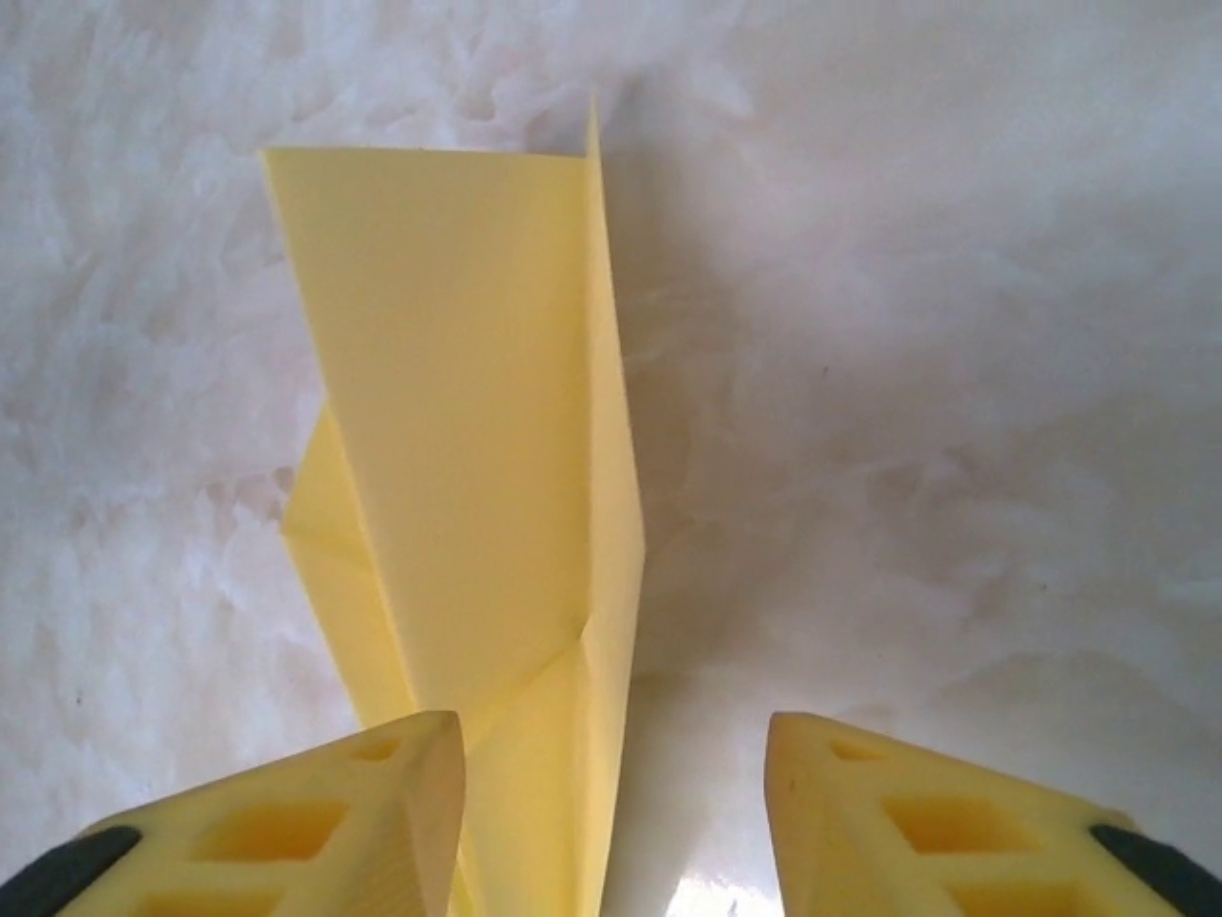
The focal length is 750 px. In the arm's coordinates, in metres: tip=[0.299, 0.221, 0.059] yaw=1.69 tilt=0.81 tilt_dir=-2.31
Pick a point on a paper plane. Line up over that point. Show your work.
Paper plane: at (478, 383)
Spot straight below the gripper: (772, 693)
Offset right in the picture ≈ -0.037 m
Offset up in the picture ≈ 0.055 m
Picture right, in the arm's axes = (cos(yaw), sin(yaw)) = (cos(1.69), sin(1.69)) = (-0.119, 0.993)
Picture up, in the arm's axes = (-sin(yaw), cos(yaw)) = (-0.993, -0.119)
Move = offset right × picture right + offset up × picture up = -0.037 × (-0.119, 0.993) + 0.055 × (-0.993, -0.119) = (-0.050, -0.043) m
New position = tip + move = (0.299, 0.221) + (-0.050, -0.043) = (0.249, 0.178) m
Distance to move = √((-0.050)² + (-0.043)²) = 0.066 m
Already lined up (within 0.02 m)? 0.066 ≥ 0.02, so no
